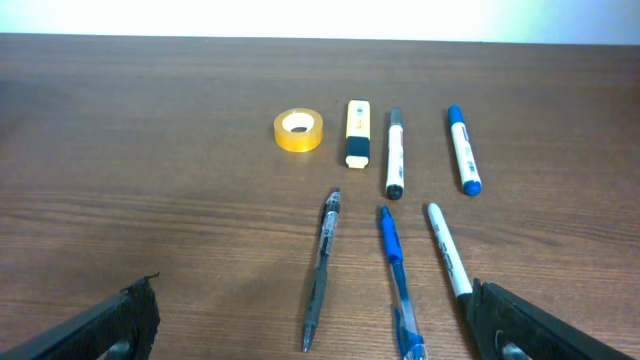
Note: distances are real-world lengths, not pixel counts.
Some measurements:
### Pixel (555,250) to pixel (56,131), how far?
52.1 centimeters

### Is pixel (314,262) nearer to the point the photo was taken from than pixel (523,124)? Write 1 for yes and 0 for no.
1

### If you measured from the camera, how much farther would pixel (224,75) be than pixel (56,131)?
9.7 centimeters

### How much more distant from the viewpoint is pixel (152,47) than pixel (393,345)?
33.0 centimeters

